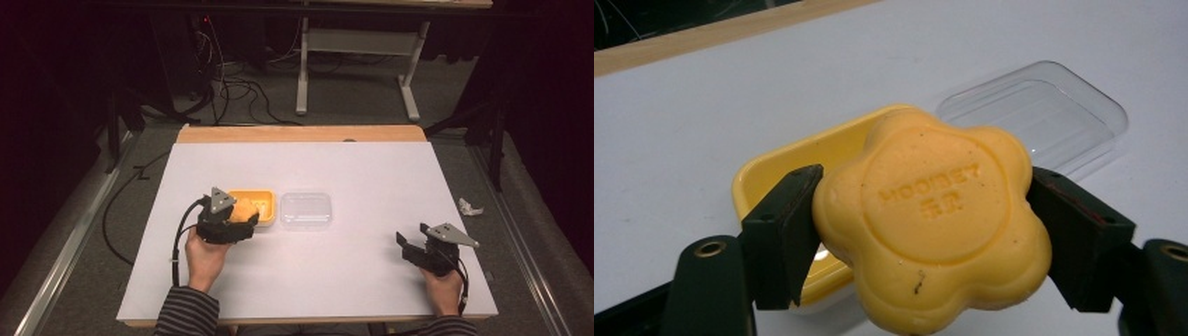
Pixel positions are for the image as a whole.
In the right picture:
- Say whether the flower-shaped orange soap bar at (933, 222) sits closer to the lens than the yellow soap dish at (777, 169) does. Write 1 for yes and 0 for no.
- 1
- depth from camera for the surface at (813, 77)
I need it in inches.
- ~11.1 in
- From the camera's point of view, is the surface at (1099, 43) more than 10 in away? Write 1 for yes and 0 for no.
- 1
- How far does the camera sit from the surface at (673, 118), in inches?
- ~9.9 in
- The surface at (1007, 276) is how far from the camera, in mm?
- ~64 mm
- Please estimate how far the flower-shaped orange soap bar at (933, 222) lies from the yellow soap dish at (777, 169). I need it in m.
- ~0.144 m
